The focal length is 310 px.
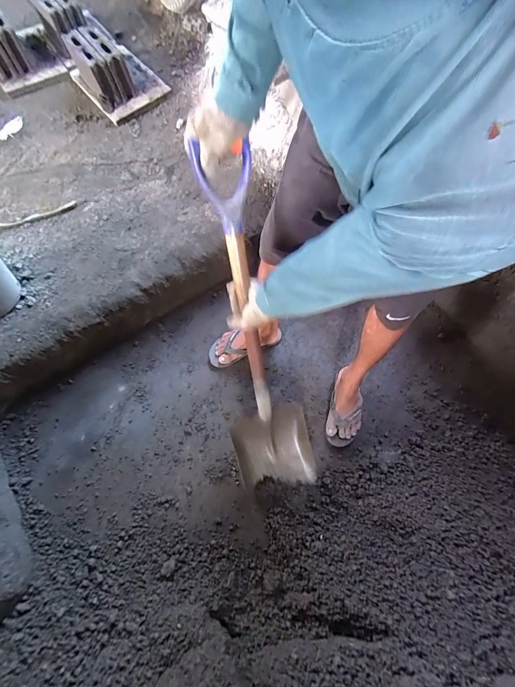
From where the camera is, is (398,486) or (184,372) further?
(184,372)

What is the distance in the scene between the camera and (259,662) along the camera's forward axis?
0.718m

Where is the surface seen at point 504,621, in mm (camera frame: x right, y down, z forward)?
(528, 593, 673)

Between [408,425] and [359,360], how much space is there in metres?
0.324

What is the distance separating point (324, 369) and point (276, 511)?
47.9cm

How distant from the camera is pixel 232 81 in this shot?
0.464 m

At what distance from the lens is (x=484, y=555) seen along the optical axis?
2.485 ft

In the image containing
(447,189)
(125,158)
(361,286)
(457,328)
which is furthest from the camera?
(125,158)

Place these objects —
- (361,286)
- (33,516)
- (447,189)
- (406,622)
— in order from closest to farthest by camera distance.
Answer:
(447,189) → (361,286) → (406,622) → (33,516)

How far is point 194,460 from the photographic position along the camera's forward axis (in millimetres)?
986

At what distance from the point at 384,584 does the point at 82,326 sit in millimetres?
1082

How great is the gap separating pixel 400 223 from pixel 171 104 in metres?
1.534

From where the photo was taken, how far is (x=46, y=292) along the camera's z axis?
3.251 ft

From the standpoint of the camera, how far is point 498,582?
71.6 cm

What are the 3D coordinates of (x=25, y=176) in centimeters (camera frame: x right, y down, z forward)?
(-90.0, -65.0, 122.4)

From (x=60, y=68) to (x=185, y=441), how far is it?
5.582ft

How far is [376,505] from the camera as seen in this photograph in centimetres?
91.3

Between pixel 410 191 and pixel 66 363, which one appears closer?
pixel 410 191

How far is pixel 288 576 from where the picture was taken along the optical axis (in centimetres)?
84.6

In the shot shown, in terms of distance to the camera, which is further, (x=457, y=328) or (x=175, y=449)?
(x=457, y=328)

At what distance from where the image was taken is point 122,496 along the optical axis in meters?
0.934

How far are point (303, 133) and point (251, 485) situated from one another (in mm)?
908

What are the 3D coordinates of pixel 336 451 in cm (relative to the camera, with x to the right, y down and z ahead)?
(25.9, 35.5, 103.4)
